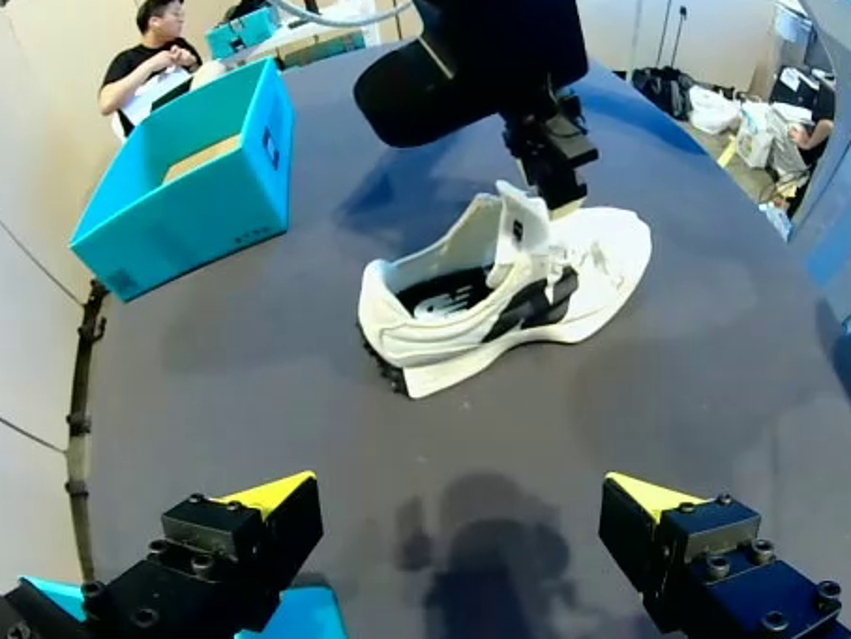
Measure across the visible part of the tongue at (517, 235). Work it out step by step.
True size: about 3.7 cm
Edge pixels: (498, 234), (548, 239)
Apparent size = sqrt((548 - 498)^2 + (239 - 234)^2) = 50 px
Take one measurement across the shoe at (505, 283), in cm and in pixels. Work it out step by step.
True size: about 12.6 cm
Edge pixels: (475, 199), (526, 342)
Apparent size = sqrt((526 - 475)^2 + (342 - 199)^2) = 152 px
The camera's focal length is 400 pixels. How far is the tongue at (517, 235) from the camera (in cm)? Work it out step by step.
Distance from the camera = focal length * true size / apparent size = 400 * 3.7 / 50 = 29.6 cm
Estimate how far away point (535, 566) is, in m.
0.265
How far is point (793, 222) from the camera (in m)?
0.658
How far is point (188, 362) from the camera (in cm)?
37.7
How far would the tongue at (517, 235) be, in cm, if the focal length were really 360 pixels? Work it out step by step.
Distance from the camera = focal length * true size / apparent size = 360 * 3.7 / 50 = 26.6 cm
